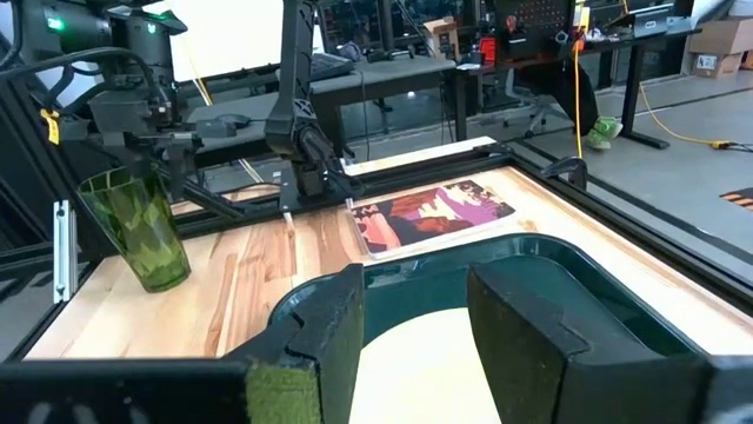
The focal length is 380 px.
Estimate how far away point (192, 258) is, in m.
0.569
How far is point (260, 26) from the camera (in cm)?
233.7
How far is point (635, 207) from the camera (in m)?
2.001
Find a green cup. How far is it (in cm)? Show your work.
Pixel: (126, 201)
Edge pixels: (113, 170), (161, 290)
Apparent span = sqrt((161 - 113)**2 + (290 - 170)**2) = 129 px
Physical span ~ 16.5 cm
Depth = focal length * physical span / apparent span = 380 * 16.5 / 129 = 48.6 cm
